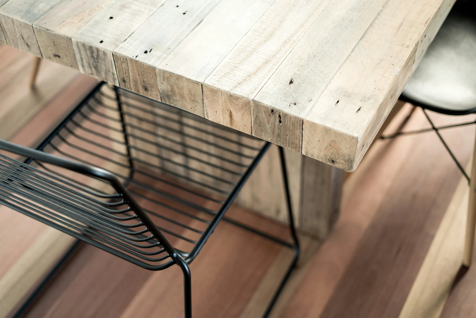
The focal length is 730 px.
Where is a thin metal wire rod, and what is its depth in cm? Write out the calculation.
Location: (135, 168)
Endpoints: (51, 144), (225, 191)
Size in the image = sqrt((225 - 51)**2 + (191 - 144)**2) = 180 px
Real size ~ 42.0 cm
Depth = focal length * real size / size in the image = 730 * 42.0 / 180 = 170.3 cm
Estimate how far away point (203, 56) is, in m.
1.330
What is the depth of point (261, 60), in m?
1.317
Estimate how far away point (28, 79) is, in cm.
245.4
